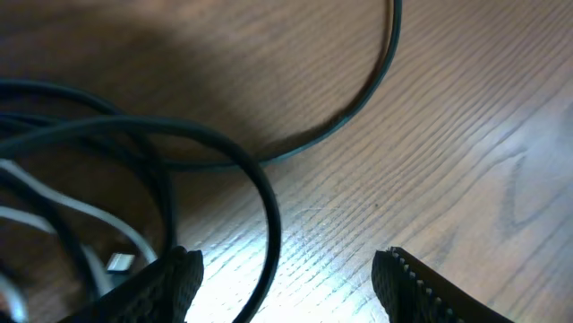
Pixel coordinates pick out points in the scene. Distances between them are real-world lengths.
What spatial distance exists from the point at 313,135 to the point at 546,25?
0.213m

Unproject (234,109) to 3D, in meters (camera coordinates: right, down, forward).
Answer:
(-0.025, -0.024, 0.134)

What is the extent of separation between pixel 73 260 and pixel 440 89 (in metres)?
0.208

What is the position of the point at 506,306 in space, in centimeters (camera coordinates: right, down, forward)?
(15.7, 10.4, 20.7)

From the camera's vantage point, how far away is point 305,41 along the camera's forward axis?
0.480 feet

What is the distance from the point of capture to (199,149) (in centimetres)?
12.9

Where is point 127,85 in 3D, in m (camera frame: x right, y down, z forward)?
(-0.066, -0.031, 0.118)

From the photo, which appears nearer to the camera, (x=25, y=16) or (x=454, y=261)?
(x=25, y=16)

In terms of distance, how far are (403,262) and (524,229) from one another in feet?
0.637

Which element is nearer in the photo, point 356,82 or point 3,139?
point 3,139

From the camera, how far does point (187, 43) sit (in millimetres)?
126

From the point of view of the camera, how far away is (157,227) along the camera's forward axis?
123 millimetres

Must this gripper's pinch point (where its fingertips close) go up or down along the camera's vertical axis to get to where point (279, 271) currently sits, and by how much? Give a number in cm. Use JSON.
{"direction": "down", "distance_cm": 2.0}

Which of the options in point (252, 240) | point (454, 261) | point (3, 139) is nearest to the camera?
point (3, 139)

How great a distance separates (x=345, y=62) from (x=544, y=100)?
6.94 inches

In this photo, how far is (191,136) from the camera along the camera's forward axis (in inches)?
4.98

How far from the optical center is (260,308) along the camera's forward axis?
0.140 metres

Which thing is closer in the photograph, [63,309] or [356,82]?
[63,309]

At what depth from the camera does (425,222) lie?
178 millimetres

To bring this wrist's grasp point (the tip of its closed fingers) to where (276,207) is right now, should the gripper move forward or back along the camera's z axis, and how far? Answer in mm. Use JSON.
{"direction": "forward", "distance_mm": 46}

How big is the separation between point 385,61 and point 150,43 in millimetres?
119

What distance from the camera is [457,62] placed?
0.185m

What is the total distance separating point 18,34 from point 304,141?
0.120 meters

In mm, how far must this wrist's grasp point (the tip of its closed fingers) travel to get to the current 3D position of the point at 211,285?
55

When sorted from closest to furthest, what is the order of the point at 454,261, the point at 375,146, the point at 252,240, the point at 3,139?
1. the point at 3,139
2. the point at 252,240
3. the point at 375,146
4. the point at 454,261

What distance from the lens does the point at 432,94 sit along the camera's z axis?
0.583 feet

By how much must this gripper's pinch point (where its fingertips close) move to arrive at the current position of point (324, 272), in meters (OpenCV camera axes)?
(0.020, 0.024, 0.057)
